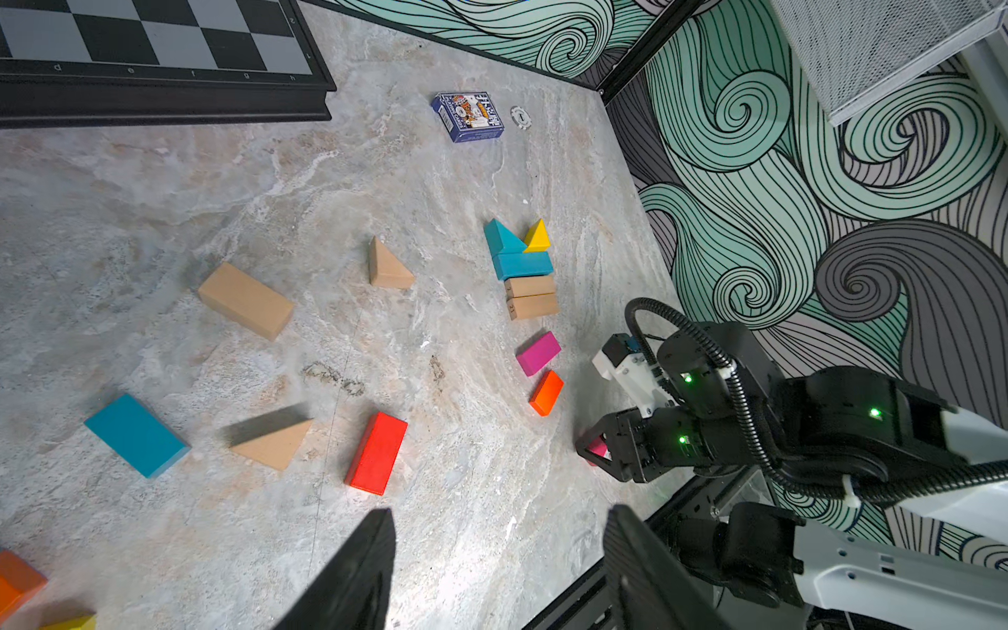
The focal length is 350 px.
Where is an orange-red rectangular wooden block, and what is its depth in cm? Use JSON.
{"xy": [544, 399], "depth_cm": 42.8}
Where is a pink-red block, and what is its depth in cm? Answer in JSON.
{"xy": [541, 353], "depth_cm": 44.2}
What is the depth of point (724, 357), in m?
0.278
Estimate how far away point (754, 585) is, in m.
0.375
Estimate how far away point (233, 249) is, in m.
0.311
